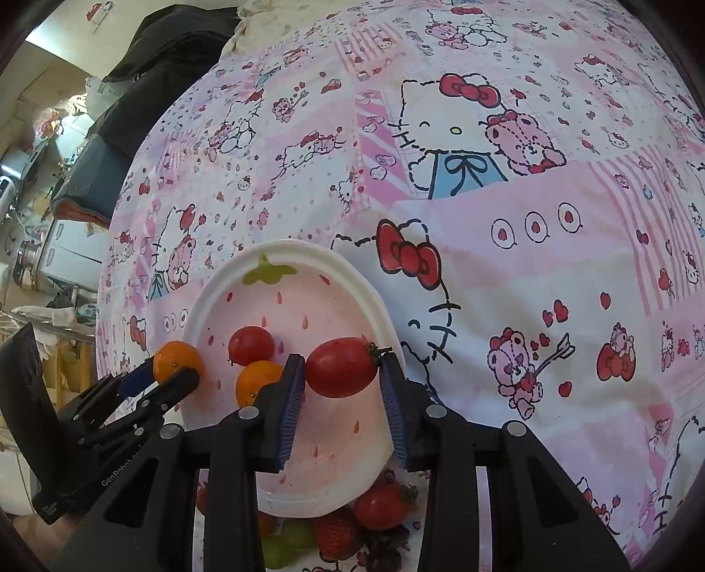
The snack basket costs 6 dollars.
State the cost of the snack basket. 6 dollars
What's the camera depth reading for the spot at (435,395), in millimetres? 137 mm
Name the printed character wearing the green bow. The bow is red, on Hello Kitty.
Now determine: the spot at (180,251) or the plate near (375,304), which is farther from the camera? the spot at (180,251)
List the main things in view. Red and orange tomatoes, grapes, a strawberry, a plate, a printed cloth, black grippers
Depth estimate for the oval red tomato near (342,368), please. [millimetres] 115 mm
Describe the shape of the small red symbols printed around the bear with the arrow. They are heart-shaped.
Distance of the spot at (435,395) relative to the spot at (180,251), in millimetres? 278 mm
